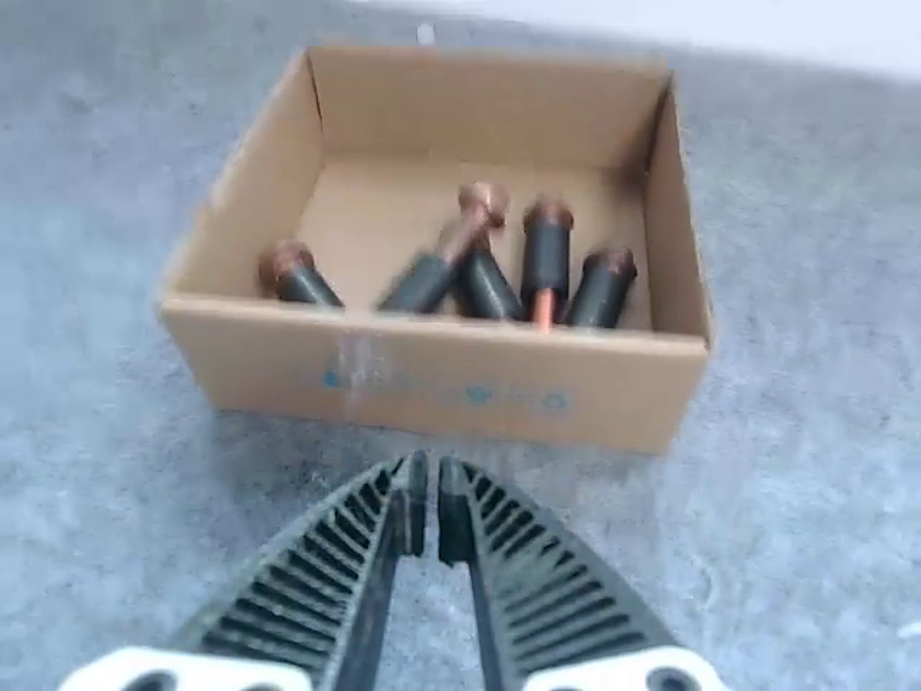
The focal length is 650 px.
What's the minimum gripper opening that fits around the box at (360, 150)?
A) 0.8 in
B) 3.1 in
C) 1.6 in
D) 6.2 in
D
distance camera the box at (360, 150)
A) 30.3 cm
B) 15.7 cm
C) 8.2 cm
A
